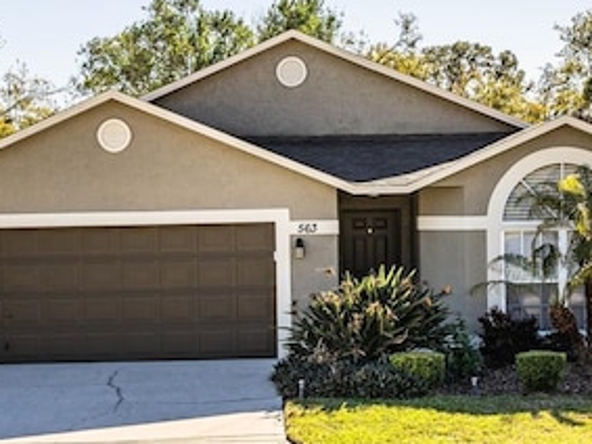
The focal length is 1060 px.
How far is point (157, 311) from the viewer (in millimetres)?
16250

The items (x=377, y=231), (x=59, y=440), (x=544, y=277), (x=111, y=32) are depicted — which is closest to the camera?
(x=59, y=440)

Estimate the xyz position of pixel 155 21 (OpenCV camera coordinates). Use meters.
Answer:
(-5.45, -7.74, 41.45)

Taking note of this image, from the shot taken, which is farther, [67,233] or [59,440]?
[67,233]

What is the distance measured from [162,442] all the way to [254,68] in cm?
1063

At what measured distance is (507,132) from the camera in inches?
806

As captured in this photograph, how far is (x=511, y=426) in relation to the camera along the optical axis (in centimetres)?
1134

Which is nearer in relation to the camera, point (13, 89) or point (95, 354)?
point (95, 354)

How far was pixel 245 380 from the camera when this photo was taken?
14.7 metres

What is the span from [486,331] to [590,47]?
27.6m

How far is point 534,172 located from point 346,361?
16.0 ft

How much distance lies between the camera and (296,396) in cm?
1328

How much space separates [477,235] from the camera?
54.6 ft

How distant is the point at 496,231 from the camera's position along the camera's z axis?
16654mm

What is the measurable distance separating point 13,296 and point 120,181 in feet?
7.94

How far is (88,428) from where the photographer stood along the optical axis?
39.1 feet

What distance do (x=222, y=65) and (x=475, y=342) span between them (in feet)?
24.2

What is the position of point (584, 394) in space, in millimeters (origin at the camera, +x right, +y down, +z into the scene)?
(3537, 2120, 13138)

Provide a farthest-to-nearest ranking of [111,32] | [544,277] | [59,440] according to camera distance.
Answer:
[111,32] → [544,277] → [59,440]

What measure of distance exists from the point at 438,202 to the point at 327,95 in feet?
14.2

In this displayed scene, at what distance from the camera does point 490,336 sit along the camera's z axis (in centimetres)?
1516

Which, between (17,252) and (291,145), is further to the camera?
(291,145)

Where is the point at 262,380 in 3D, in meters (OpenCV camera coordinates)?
(-0.46, 2.18, 14.62)
